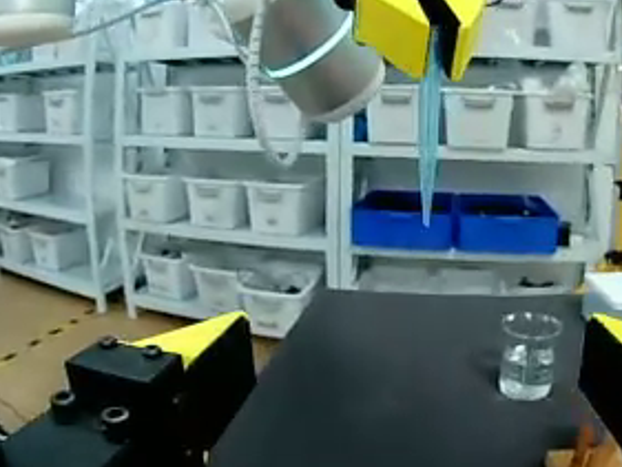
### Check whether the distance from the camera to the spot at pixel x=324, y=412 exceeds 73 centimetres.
no

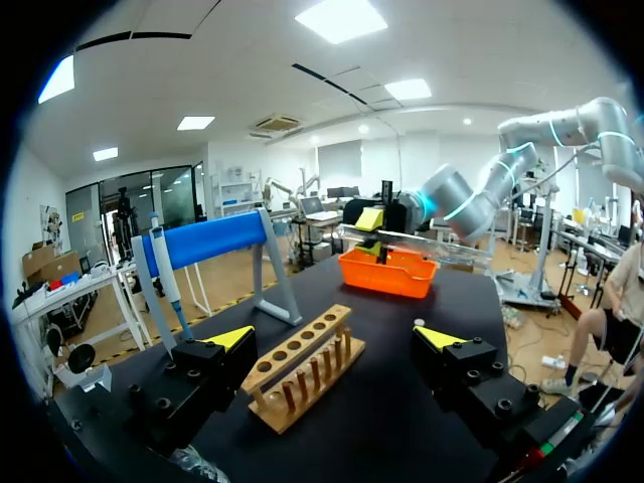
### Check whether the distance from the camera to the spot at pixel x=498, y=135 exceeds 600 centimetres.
no

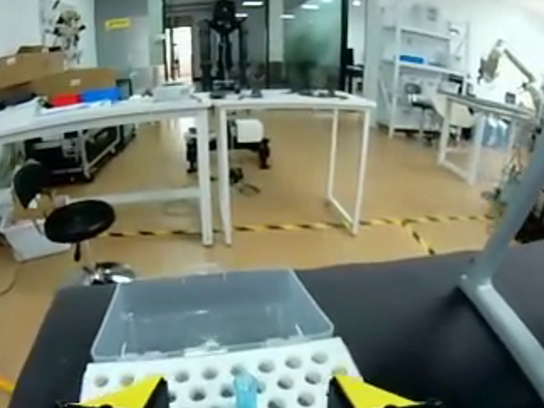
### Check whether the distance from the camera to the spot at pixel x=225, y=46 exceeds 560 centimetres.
no

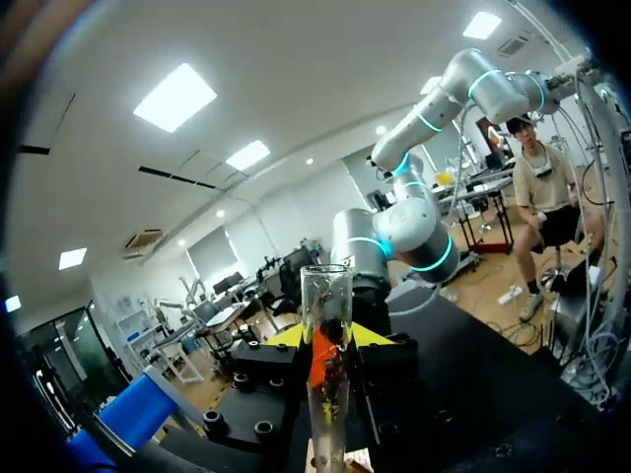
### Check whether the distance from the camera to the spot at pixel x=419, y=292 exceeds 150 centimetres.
no

